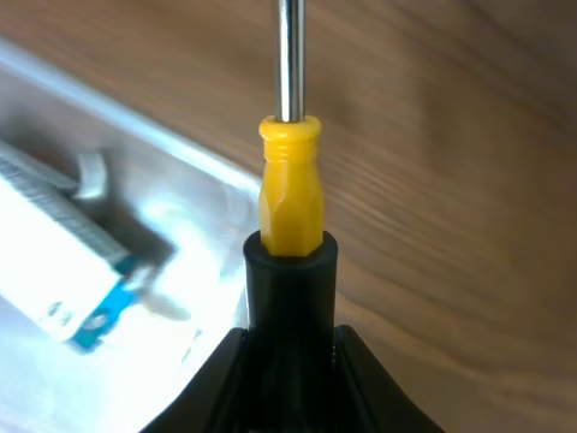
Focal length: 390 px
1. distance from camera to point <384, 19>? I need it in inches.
9.9in
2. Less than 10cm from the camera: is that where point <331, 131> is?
No
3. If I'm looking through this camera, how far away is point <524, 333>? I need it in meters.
0.289m
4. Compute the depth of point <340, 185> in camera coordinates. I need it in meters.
0.271m
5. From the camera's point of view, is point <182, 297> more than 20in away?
No
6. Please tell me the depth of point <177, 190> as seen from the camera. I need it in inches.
10.7in
